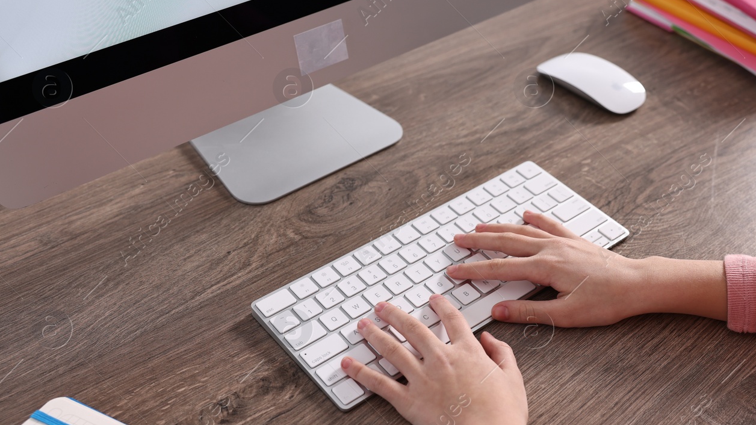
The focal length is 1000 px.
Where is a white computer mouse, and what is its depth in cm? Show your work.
Position in the image: (596, 81)
Endpoints: (546, 61), (644, 100)
Size in pixels = √((644 - 546)² + (100 - 61)²) = 105 px
Physical size ≈ 10.0 cm
Depth = focal length × physical size / size in pixels = 1000 × 10.0 / 105 = 95.2 cm
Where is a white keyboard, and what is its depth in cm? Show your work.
Position in the image: (415, 277)
Endpoints: (285, 347), (576, 194)
Size in pixels = √((576 - 285)² + (347 - 194)²) = 329 px
Physical size ≈ 25.1 cm
Depth = focal length × physical size / size in pixels = 1000 × 25.1 / 329 = 76.3 cm
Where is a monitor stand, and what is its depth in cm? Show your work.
Position in the image: (294, 142)
Endpoints: (209, 166), (394, 120)
Size in pixels = √((394 - 209)² + (166 - 120)²) = 191 px
Physical size ≈ 17.1 cm
Depth = focal length × physical size / size in pixels = 1000 × 17.1 / 191 = 89.5 cm
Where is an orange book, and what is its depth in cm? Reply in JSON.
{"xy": [736, 33], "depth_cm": 98.6}
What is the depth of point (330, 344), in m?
0.727
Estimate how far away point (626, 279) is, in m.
0.754
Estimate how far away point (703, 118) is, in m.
0.928
